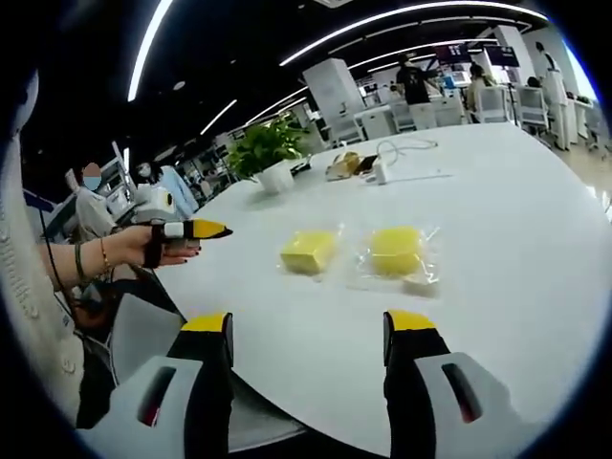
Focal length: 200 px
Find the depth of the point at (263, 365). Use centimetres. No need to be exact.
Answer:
24 cm
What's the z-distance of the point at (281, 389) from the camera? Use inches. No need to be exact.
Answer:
8 in
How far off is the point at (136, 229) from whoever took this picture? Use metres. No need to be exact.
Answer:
0.25 m
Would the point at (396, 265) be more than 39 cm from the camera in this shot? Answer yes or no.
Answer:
no
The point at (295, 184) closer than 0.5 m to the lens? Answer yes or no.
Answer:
no
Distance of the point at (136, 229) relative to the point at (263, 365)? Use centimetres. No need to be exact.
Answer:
30 cm
